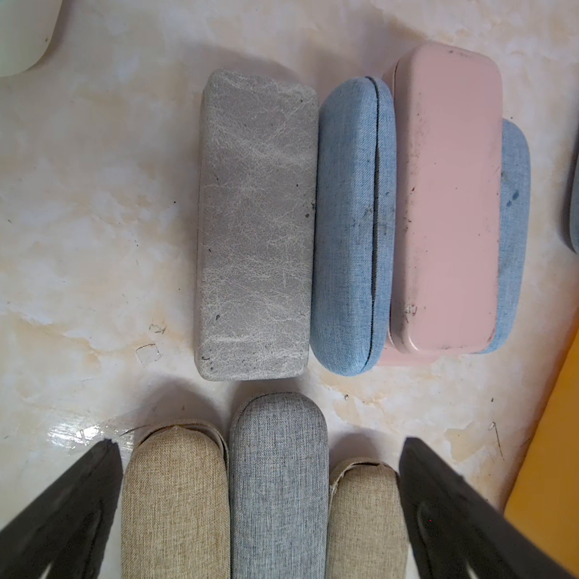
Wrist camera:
Would you need to add to the pink case at (445,81)'s x-coordinate to reach the centre's x?
Answer:
no
Which way does the pink case at (445,81) travel if it's shoved inward, toward the photo's middle, left or right?
Answer:
left
